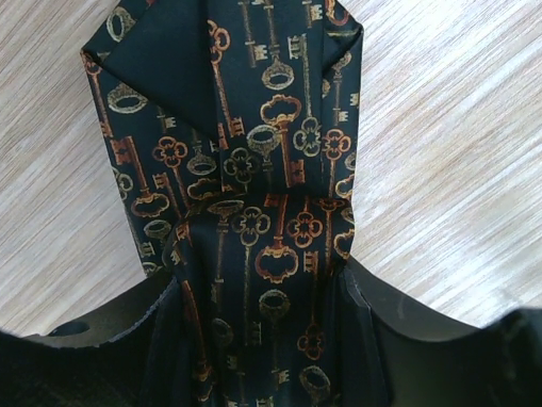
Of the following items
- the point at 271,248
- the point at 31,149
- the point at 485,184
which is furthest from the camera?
the point at 485,184

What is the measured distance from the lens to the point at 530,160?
151mm

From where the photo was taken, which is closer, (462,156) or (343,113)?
(343,113)

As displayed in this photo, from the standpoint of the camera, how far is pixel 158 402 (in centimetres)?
7.0

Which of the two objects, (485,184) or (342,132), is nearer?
(342,132)

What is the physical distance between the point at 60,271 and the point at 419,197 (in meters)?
0.136

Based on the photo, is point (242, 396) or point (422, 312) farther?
point (242, 396)

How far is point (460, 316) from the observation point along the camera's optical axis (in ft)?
0.605

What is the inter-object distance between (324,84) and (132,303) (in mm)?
78

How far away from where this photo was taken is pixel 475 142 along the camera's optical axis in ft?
0.479

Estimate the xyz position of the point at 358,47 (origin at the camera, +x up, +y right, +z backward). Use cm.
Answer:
(4.5, 2.5, -12.0)

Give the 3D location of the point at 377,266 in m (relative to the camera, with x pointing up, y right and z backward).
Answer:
(-0.025, 0.043, -0.168)

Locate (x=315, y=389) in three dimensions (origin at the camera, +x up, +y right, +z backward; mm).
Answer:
(-53, 13, -120)

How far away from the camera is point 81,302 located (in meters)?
0.163

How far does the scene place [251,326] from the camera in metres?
0.115

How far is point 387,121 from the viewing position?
14.0cm

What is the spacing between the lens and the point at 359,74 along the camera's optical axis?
0.405 ft

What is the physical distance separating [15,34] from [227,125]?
6.6cm

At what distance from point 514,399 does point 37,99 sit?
0.138 meters

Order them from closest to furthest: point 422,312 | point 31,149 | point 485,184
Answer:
1. point 422,312
2. point 31,149
3. point 485,184

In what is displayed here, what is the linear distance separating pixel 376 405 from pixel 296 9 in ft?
0.310

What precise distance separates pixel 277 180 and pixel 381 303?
0.052 meters

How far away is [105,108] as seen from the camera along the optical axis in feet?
0.384
